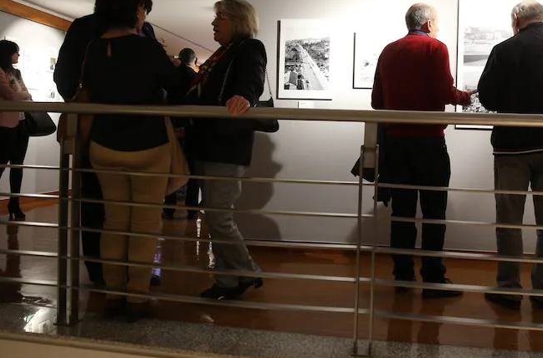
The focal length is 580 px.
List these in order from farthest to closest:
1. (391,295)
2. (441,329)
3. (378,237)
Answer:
(378,237) > (391,295) > (441,329)

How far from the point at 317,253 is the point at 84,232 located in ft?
6.94

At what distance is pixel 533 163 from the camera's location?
2.85m

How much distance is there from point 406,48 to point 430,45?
0.43 feet

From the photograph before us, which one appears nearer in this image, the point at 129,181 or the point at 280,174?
the point at 129,181

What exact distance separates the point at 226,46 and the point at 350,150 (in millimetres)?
2217

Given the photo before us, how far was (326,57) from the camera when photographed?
467 centimetres

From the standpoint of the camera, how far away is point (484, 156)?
4537mm

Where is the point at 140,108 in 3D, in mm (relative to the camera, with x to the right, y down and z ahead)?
(-519, -281, 2292)

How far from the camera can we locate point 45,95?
8.33 metres

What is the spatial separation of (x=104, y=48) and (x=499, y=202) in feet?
6.90

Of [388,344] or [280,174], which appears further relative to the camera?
[280,174]

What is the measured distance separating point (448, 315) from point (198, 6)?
5.52 m

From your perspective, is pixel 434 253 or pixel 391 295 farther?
pixel 391 295

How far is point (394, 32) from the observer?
458cm

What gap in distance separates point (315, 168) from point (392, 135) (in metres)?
1.68

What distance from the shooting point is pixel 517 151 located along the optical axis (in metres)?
2.84

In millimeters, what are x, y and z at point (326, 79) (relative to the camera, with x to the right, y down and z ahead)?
(454, -821, 4685)

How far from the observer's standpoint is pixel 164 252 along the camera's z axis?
4.21 m

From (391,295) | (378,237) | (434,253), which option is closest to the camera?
(434,253)

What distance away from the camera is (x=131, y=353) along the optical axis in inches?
91.0

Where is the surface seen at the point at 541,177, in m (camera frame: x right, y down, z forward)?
(1.37, -0.01, 2.87)

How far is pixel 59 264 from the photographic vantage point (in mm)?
2424
